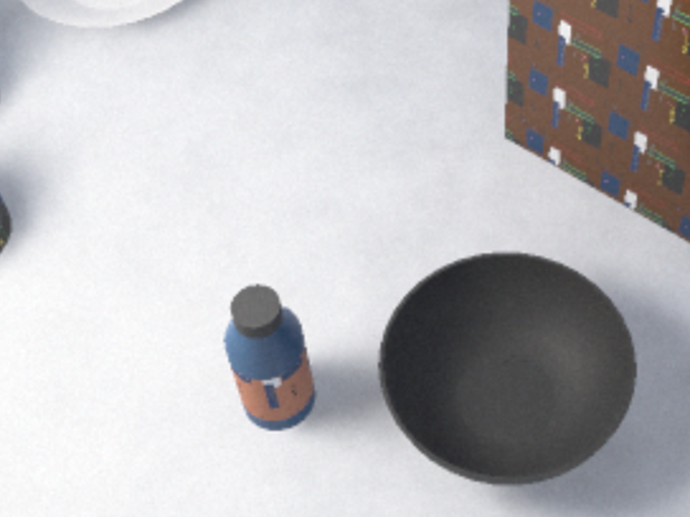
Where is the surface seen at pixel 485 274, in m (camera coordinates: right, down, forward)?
(0.096, 0.011, 0.844)

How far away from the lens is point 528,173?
3.077 feet

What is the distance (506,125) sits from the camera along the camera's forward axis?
94.4 cm

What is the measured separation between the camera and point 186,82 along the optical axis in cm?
101.7

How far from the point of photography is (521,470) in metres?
0.791

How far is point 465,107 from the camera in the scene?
0.979m

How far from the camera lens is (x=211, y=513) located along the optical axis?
2.666ft

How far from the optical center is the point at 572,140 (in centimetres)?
89.9

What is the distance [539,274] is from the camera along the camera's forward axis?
2.748ft

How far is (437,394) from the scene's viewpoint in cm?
83.6
